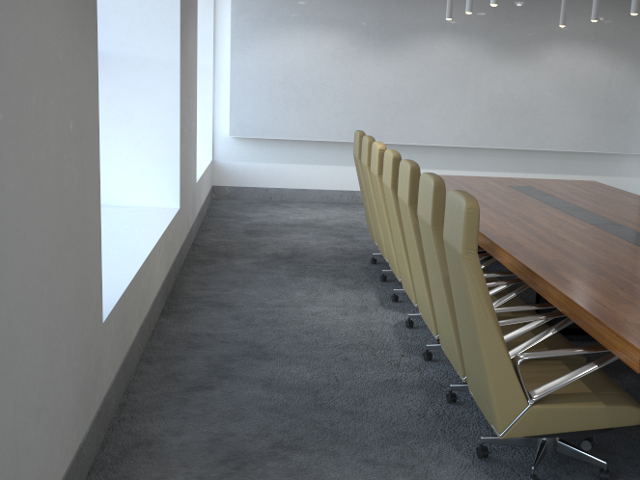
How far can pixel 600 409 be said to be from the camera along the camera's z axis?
399 cm

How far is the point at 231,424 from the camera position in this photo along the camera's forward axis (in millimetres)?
4767

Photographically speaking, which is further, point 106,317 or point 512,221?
point 512,221

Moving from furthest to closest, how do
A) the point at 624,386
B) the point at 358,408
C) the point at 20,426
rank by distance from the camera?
1. the point at 624,386
2. the point at 358,408
3. the point at 20,426

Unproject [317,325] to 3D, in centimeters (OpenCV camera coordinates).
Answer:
(-2, 68, 676)

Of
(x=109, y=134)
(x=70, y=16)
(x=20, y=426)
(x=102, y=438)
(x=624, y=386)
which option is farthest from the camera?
(x=109, y=134)

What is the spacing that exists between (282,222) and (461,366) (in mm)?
6966

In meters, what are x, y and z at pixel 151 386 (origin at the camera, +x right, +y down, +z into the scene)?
(-1.04, 0.91, 5.30)

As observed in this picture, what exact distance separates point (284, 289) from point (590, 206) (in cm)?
288

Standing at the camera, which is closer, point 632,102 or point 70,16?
point 70,16

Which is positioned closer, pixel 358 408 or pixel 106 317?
pixel 106 317

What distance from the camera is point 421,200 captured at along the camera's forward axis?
4.98 metres

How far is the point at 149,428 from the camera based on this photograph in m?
4.68

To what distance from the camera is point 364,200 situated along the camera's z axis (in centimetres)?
889

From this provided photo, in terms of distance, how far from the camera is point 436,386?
18.0ft

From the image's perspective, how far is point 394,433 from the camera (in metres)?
4.71

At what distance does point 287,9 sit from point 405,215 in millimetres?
7896

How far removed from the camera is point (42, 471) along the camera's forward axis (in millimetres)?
3327

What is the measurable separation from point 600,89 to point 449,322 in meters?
9.68

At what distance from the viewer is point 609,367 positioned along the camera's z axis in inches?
234

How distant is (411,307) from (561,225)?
5.06ft

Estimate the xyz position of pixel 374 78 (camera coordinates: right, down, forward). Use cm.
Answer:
(83, -245, 1305)

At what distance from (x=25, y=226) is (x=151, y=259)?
3.35 m
